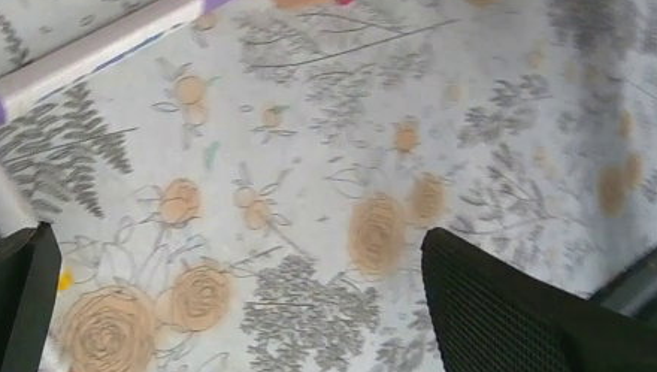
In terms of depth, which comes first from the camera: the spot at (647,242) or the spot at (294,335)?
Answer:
Looks like the spot at (294,335).
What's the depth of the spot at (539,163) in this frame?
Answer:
436 mm.
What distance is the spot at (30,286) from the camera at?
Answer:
I'd estimate 124 mm.
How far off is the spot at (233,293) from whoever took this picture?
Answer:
Somewhere near 266 mm.
